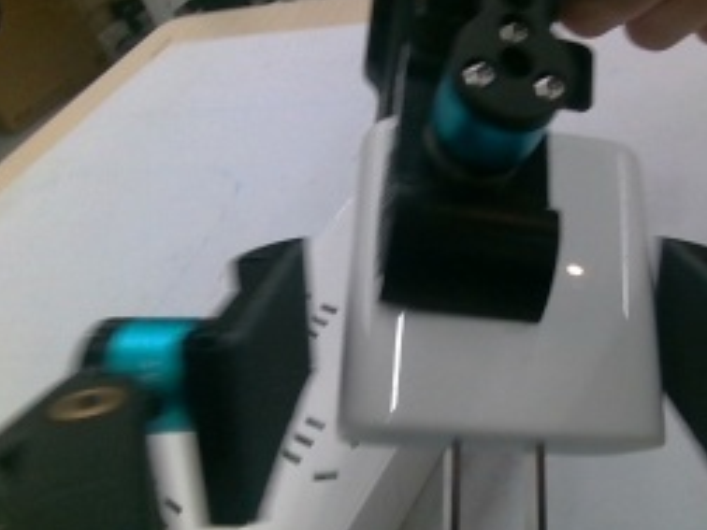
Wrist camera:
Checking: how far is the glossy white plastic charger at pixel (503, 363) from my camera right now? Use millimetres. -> 88 millimetres
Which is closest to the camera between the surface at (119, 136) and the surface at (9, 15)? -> the surface at (119, 136)
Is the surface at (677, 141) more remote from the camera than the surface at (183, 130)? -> no
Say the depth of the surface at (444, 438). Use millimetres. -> 87 millimetres
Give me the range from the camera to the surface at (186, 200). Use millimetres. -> 391 millimetres
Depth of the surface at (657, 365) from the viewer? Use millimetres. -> 89 millimetres
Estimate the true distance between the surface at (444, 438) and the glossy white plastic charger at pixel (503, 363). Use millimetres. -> 14 millimetres
